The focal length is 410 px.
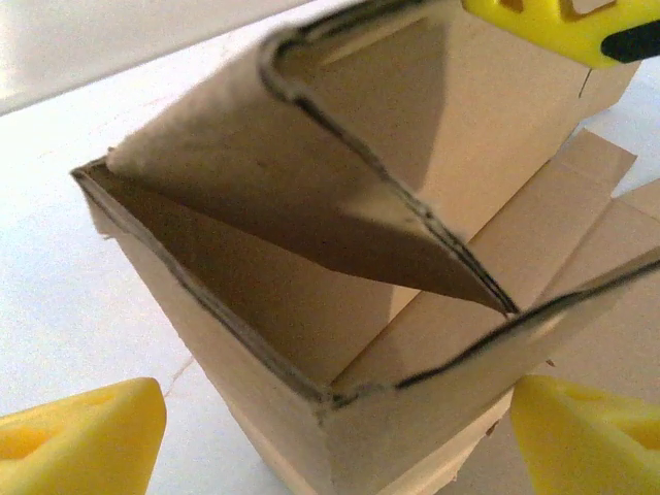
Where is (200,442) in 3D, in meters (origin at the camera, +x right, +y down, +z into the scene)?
(-0.059, 0.089, 0.182)

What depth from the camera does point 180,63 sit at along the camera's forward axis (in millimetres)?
381

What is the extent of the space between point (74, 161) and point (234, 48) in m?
0.192

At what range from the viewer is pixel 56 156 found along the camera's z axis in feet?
0.981

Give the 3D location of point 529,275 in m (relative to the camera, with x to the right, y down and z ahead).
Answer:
(0.118, 0.017, 0.239)

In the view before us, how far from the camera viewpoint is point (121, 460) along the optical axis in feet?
0.254

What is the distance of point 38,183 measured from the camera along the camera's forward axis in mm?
282

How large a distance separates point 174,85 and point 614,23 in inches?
14.08

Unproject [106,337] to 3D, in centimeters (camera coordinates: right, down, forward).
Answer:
(-11.8, 4.8, 21.3)

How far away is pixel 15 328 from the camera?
0.705 feet

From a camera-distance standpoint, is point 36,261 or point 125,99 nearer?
point 36,261

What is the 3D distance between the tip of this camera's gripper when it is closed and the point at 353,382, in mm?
112

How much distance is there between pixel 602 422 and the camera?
0.222ft

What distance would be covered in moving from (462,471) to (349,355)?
0.231 feet

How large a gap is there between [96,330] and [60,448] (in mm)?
174

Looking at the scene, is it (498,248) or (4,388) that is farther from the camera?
(498,248)

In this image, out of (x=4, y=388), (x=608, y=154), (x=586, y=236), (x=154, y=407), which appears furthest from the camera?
(x=608, y=154)

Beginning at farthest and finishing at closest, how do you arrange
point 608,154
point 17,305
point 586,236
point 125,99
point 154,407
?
point 125,99
point 608,154
point 586,236
point 17,305
point 154,407

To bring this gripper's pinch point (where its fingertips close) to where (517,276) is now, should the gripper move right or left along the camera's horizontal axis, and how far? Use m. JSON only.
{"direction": "right", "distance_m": 0.109}

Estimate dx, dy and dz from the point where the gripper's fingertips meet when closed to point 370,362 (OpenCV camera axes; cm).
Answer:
(1.9, 2.4, 11.3)

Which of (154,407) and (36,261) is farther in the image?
(36,261)

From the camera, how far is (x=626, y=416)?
0.230ft

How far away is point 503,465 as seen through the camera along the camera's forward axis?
17.8 centimetres

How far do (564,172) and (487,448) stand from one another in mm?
206

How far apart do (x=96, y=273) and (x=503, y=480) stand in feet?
0.781

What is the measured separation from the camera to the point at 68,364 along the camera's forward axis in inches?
8.01

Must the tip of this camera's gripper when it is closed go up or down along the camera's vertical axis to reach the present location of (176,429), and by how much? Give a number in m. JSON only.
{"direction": "down", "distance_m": 0.049}
